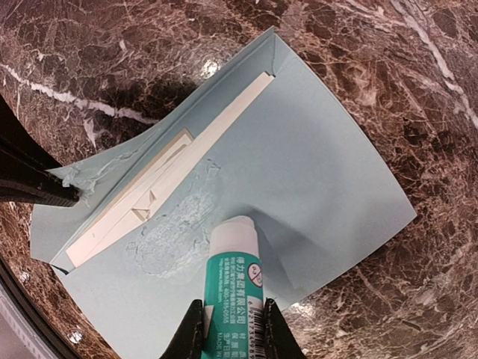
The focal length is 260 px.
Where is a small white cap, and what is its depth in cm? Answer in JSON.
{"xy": [236, 235], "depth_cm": 10.4}
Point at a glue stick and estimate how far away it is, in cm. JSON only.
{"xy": [234, 297], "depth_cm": 8.2}
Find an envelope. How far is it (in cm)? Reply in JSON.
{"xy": [261, 145], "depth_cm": 11.4}
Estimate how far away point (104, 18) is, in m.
0.131
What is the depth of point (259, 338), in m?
0.073
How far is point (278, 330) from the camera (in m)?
0.069
